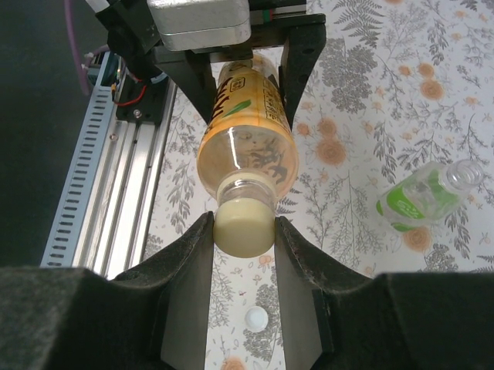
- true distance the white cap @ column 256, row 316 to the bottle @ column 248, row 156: 292 mm
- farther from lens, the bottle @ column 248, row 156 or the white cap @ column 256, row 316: the white cap
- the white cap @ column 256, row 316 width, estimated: 30 mm
